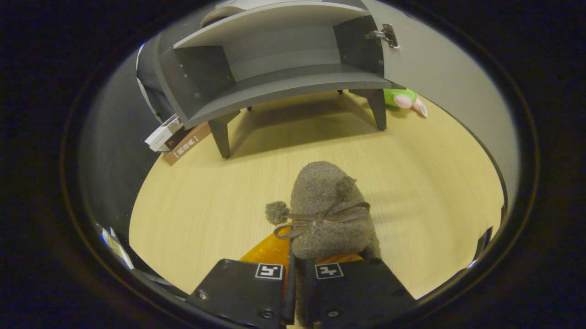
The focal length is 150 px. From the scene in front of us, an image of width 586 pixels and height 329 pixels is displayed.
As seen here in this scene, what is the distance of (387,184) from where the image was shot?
200mm

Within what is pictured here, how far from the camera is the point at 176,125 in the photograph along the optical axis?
338 millimetres

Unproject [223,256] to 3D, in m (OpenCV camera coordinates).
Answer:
(-0.111, 0.147, 0.167)

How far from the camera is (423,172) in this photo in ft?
0.64

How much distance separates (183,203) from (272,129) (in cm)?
30.4

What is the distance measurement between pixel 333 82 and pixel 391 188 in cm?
19.8

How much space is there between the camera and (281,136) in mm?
342

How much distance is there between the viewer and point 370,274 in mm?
54

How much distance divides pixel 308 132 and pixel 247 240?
27.6 cm

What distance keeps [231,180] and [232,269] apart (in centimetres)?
23.9

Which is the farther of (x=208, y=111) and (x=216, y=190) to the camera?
(x=216, y=190)

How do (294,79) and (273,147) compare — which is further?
(273,147)

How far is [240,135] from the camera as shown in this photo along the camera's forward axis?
15.29 inches

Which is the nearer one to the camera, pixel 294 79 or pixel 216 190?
pixel 294 79

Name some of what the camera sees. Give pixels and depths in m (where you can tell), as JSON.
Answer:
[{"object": "shoe cabinet", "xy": [279, 68], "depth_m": 0.342}, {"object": "pale wood-grain floor", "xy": [412, 183], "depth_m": 0.189}, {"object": "metal hinge", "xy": [387, 35]}]

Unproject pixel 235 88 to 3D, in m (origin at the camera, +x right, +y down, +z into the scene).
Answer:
(-0.149, -0.225, 0.285)

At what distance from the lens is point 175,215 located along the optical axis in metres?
0.24

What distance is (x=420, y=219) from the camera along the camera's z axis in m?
0.15
